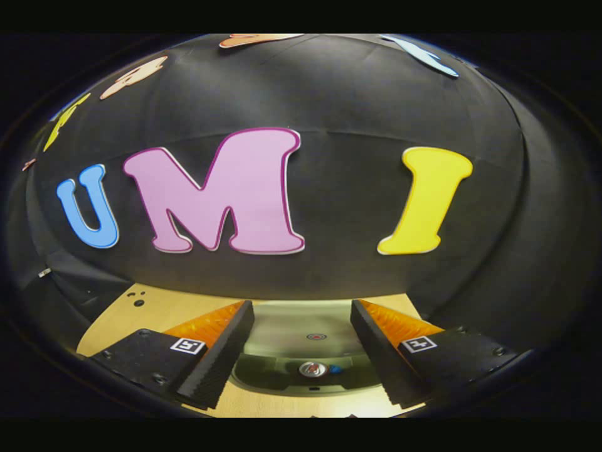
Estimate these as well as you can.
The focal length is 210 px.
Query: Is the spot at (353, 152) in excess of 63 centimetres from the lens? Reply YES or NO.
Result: NO
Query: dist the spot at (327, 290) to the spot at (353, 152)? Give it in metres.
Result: 0.381 metres
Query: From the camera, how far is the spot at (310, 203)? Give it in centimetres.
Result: 34.8 centimetres
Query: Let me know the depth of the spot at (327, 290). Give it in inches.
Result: 19.4 inches
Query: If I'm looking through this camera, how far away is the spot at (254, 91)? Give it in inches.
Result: 9.8 inches
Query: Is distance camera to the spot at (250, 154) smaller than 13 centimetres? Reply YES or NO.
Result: NO
